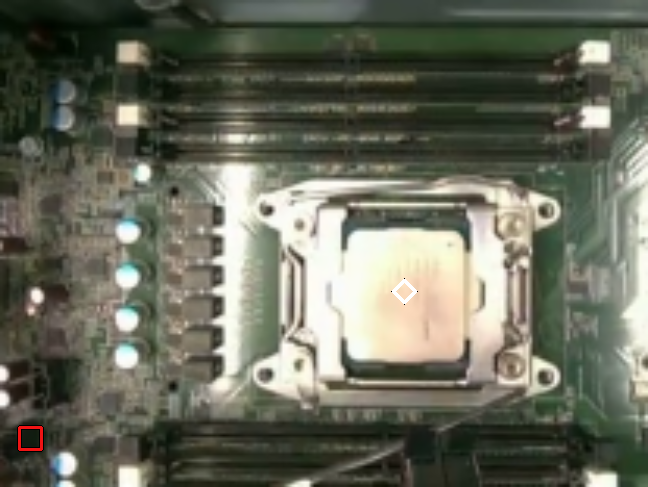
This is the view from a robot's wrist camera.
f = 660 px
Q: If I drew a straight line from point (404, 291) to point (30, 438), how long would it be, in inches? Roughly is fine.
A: 5 inches
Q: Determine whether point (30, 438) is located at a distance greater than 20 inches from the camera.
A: no
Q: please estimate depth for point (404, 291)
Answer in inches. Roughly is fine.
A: 8 inches
